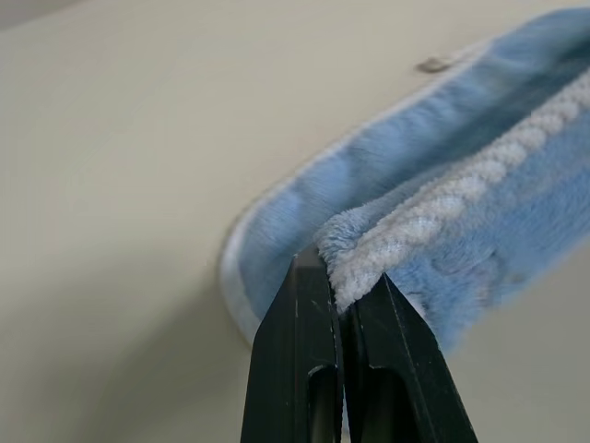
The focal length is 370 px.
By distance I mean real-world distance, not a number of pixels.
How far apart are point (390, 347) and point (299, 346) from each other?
0.016 meters

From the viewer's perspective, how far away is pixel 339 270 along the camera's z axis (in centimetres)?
7.2

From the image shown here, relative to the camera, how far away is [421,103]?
19.4cm

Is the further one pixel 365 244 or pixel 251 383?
pixel 365 244

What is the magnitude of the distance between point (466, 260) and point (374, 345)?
6.7 cm

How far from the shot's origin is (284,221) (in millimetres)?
160

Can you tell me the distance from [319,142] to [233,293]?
0.312ft

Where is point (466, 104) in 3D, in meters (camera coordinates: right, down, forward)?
(0.091, -0.063, 0.191)

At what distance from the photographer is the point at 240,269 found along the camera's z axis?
153mm

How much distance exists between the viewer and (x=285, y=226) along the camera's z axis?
0.518 ft

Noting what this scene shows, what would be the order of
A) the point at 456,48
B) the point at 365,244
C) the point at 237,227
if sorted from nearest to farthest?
the point at 365,244 < the point at 237,227 < the point at 456,48

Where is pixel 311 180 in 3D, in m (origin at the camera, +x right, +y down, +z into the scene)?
(0.008, -0.020, 0.172)

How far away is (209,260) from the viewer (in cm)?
16.0

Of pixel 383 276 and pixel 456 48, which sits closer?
pixel 383 276

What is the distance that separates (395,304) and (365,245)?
15 millimetres

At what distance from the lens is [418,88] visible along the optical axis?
0.214 metres

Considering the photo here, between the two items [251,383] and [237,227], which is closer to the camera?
[251,383]

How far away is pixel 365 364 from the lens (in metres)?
0.061

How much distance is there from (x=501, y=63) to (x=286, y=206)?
152 mm

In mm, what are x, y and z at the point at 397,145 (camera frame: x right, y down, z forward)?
(51, -38, 179)

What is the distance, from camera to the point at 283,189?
6.71 inches

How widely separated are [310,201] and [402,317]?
10.3 centimetres

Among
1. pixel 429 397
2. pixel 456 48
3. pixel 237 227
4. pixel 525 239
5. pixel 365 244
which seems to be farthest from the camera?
pixel 456 48
